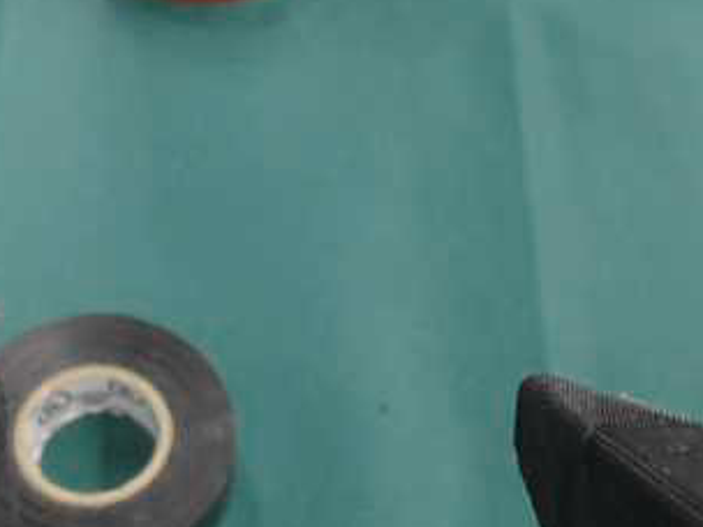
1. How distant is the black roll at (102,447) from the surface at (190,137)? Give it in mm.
That's roughly 99 millimetres.
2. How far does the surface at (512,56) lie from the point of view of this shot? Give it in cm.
43.6 centimetres, roughly.
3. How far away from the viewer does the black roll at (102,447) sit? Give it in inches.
Estimated at 13.9 inches.
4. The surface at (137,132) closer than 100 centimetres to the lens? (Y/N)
Y
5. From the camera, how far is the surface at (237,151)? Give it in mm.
Roughly 409 millimetres.
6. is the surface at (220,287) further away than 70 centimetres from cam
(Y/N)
N
